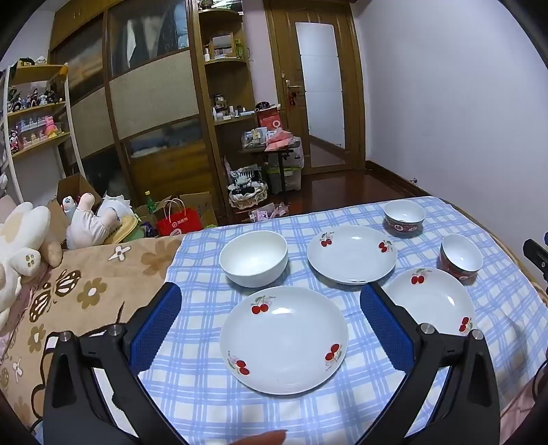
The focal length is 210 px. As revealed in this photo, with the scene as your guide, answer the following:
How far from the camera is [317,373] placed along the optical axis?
0.229 metres

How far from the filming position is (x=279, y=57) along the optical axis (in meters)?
1.496

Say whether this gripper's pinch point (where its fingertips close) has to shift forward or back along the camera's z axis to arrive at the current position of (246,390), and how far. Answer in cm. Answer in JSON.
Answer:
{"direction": "forward", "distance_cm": 8.8}

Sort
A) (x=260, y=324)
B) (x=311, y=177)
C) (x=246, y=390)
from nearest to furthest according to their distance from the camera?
(x=246, y=390), (x=260, y=324), (x=311, y=177)

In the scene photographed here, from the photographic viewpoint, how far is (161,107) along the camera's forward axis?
1097 millimetres

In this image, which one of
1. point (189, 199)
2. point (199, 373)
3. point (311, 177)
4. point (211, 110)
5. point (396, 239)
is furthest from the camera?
point (311, 177)

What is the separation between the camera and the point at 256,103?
166.4 cm

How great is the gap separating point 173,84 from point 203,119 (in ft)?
1.098

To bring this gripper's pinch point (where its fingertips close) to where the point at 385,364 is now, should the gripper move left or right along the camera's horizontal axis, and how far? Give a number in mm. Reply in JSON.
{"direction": "right", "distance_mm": 160}

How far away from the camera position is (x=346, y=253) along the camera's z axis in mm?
428

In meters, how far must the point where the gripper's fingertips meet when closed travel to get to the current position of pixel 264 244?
0.317

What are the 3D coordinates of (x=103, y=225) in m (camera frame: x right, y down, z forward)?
(-0.684, 0.011, 0.661)

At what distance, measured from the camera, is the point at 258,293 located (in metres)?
0.344

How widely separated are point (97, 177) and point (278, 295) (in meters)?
1.825

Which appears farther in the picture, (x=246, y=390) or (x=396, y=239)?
(x=396, y=239)

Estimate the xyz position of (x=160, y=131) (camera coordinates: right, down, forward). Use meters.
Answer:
(-0.793, -0.659, 1.265)

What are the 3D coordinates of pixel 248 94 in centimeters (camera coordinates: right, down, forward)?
(-16.7, -95.7, 136.7)

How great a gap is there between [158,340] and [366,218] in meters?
0.547

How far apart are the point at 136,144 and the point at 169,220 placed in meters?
0.768

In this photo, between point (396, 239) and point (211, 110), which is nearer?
point (396, 239)

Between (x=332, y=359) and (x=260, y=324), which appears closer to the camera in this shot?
(x=332, y=359)

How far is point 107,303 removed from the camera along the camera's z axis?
1.199ft

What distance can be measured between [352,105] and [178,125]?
1652 mm

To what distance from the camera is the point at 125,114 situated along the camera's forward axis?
1049 mm

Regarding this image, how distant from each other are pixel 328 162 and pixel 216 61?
1.555m

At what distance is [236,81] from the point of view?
4.245 ft

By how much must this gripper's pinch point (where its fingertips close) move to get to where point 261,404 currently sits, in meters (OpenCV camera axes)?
(-0.012, 0.201, 0.069)
